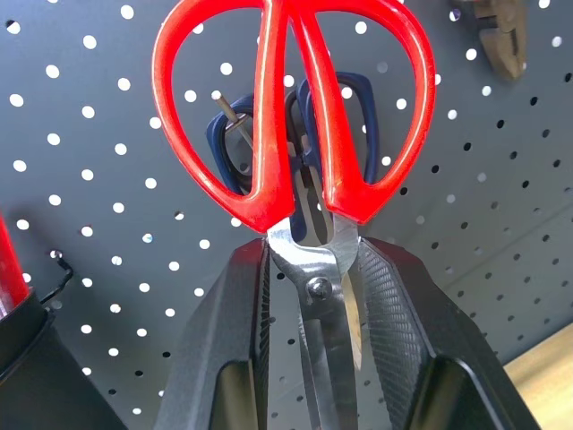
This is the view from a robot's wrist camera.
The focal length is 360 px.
the spot at pixel x=179, y=227 distance to camera: 20.4cm.
the spot at pixel x=63, y=241 camera depth: 19.7cm.
the spot at pixel x=103, y=331 z distance from camera: 22.0cm.
the spot at pixel x=409, y=343 distance to camera: 6.5cm.
camera depth of the spot at pixel x=35, y=109: 17.4cm.
the spot at pixel x=320, y=108 camera range: 9.0cm.
straight-line distance the spot at pixel x=63, y=241 to the spot at pixel x=35, y=109: 7.1cm.
